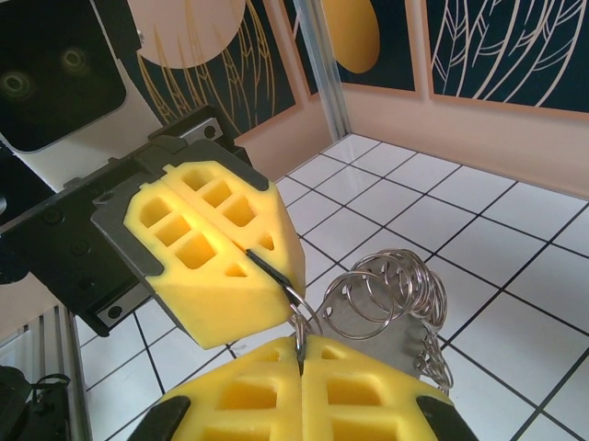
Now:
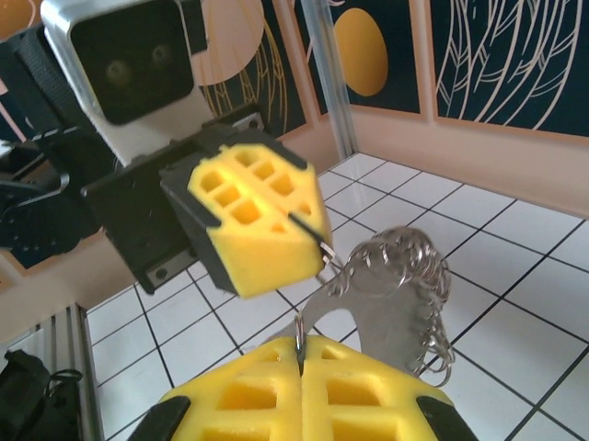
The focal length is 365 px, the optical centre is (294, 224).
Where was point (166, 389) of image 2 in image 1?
[156, 391]
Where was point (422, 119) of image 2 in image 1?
[418, 97]
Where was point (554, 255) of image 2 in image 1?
[557, 242]
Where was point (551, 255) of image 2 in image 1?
[554, 242]
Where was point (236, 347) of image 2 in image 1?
[226, 347]
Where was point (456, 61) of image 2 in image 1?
[452, 33]
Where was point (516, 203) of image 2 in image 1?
[517, 185]
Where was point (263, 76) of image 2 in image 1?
[247, 55]
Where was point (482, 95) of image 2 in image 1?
[481, 69]
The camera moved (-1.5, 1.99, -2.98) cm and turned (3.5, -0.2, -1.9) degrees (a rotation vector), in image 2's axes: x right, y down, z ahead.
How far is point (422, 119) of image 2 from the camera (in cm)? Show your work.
In image 1: (418, 97)
Lens distortion: small
Corrected for the turn = (418, 97) rotated by (-3.5, 0.2, 1.9) degrees = (421, 125)
Shift in y = 125 − 119 = 6 px, too small to triangulate
Depth by eye ≈ 72.0 cm
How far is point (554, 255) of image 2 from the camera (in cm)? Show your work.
In image 1: (557, 242)
Lens distortion: small
Corrected for the turn = (557, 242) rotated by (-3.5, 0.2, 1.9) degrees = (559, 273)
Shift in y = 273 − 255 = 18 px
Pixels from centre = 273 − 224 = 49 px
Depth = (focal length × move down − pixels from centre × move ahead) / shift = (365 × 1.99 − 49 × (-2.98)) / 18 = (726.35 − (-146.02)) / 18 = 872.37 / 18 = 48.5 cm
